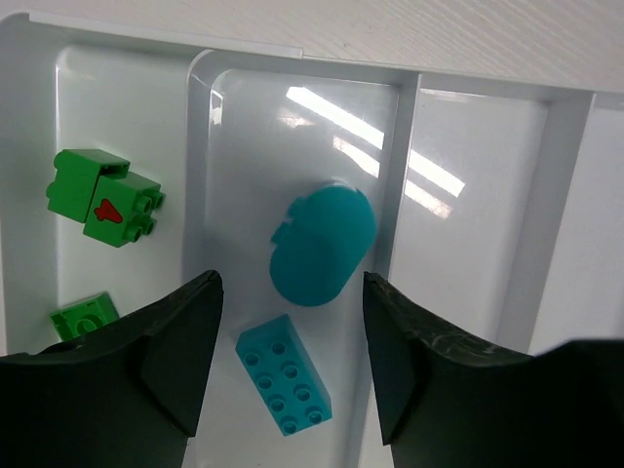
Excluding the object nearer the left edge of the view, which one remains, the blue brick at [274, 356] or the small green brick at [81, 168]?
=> the blue brick
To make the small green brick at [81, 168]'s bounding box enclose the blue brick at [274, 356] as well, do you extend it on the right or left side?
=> right
